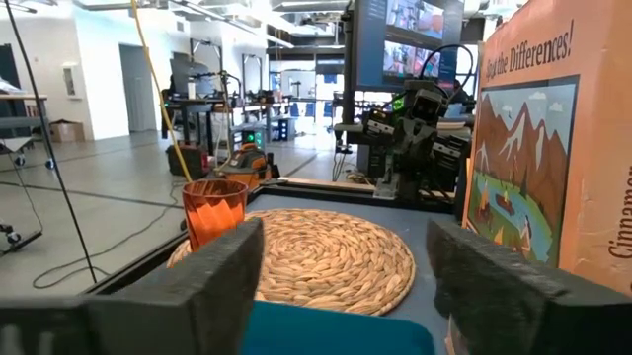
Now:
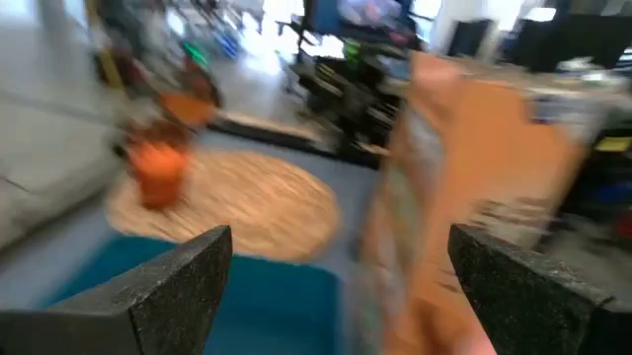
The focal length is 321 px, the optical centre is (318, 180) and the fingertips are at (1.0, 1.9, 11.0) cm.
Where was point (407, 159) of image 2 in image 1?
[496, 156]
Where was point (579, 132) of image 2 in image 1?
out of view
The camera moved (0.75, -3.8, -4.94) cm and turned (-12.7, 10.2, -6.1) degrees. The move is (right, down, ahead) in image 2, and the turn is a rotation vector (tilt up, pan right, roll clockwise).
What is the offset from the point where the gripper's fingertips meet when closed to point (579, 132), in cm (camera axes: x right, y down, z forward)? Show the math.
Same point in image 1: out of view, so can't triangulate
Estimated depth ≈ 16.8 cm
Right of the camera ≈ 13.9 cm
Down from the camera ≈ -2.6 cm
Offset = (right, down, depth) − fingertips = (13.9, -2.6, 16.8) − (1.0, 1.9, 11.0) = (12.9, -4.5, 5.8) cm
Between the fingers? no
